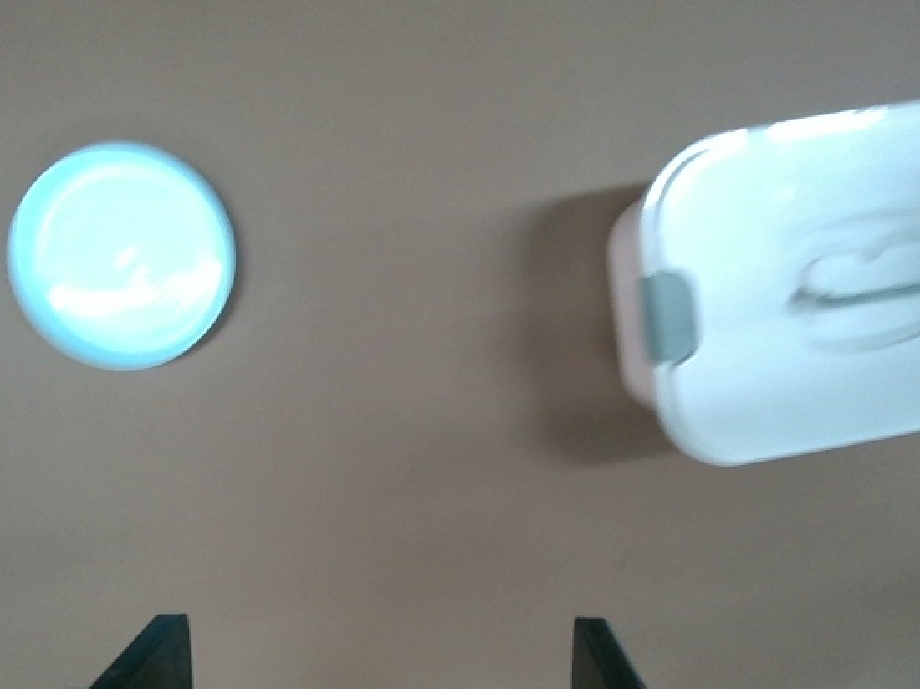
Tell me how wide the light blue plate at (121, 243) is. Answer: 18.6 cm
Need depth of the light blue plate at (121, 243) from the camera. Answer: 56.4 cm
